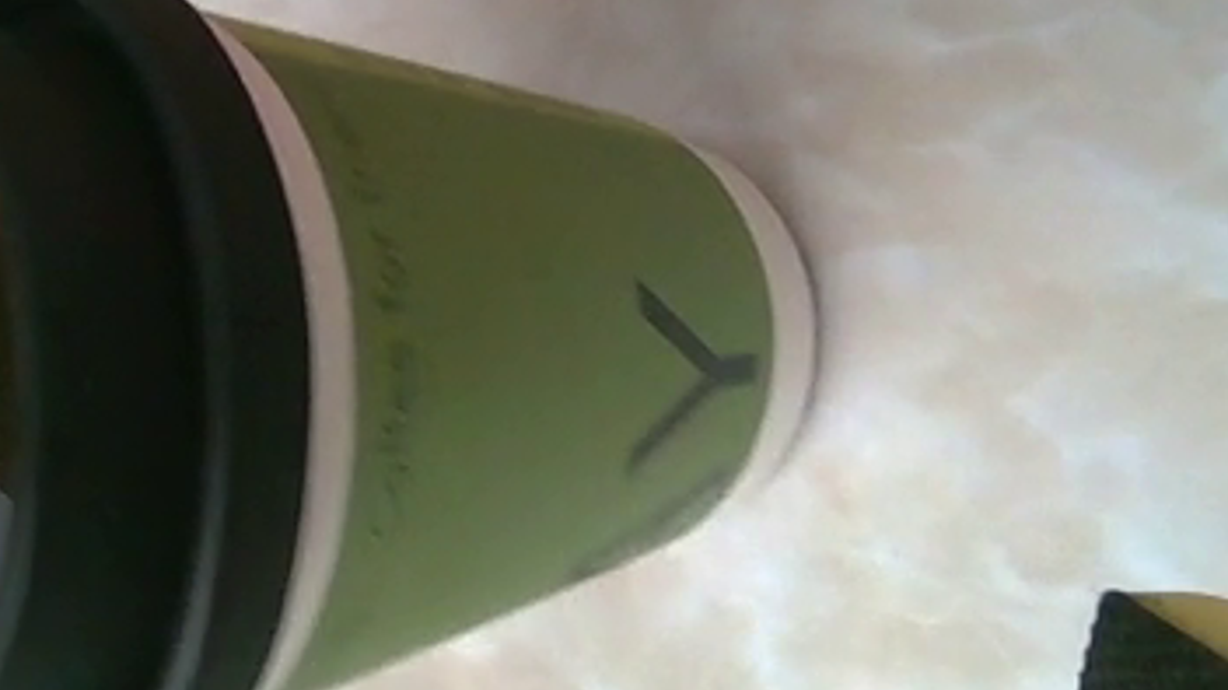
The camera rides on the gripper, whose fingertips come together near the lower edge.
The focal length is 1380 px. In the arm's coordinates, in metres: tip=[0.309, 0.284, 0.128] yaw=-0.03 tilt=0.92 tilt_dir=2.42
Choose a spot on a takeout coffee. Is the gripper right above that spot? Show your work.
Takeout coffee: at (495, 380)
Going straight down, the gripper lands at: (1072, 470)
Offset right in the picture ≈ -0.025 m
Offset up in the picture ≈ 0.016 m
Picture right, in the arm's axes = (cos(yaw), sin(yaw)) = (cos(-0.03), sin(-0.03)) = (1.000, -0.030)
Picture up, in the arm's axes = (-sin(yaw), cos(yaw)) = (0.030, 1.000)
Move = offset right × picture right + offset up × picture up = -0.025 × (1.000, -0.030) + 0.016 × (0.030, 1.000) = (-0.025, 0.017) m
Goal = tip + move = (0.309, 0.284) + (-0.025, 0.017) = (0.284, 0.301) m
Distance to move = √((-0.025)² + 0.017²) = 0.030 m
Lined up (within 0.02 m)? 0.030 ≥ 0.02, so no
